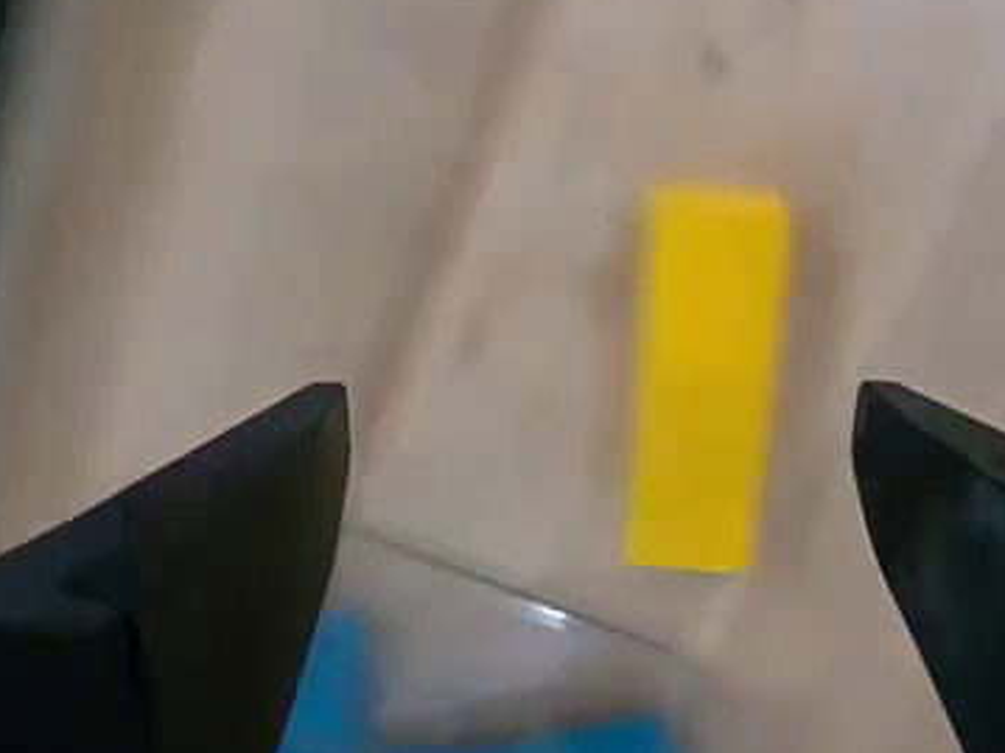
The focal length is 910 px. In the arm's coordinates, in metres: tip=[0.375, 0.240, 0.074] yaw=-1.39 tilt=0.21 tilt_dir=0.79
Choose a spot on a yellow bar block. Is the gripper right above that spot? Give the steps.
Yellow bar block: at (712, 368)
Spot straight below the gripper: (624, 295)
Gap right in the image ≈ 0.017 m
Gap up in the image ≈ -0.010 m
Image right, in the arm's axes = (cos(yaw), sin(yaw)) = (cos(-1.39), sin(-1.39)) = (0.180, -0.984)
Image up, in the arm's axes = (-sin(yaw), cos(yaw)) = (0.984, 0.180)
Move = gap right × image right + gap up × image up = 0.017 × (0.180, -0.984) + (-0.010) × (0.984, 0.180) = (-0.007, -0.019) m
Target = tip + move = (0.375, 0.240) + (-0.007, -0.019) = (0.368, 0.221) m
Distance to move = √((-0.007)² + (-0.019)²) = 0.02025 m
Lined up (within 0.02 m)? 0.02025 ≥ 0.02, so no
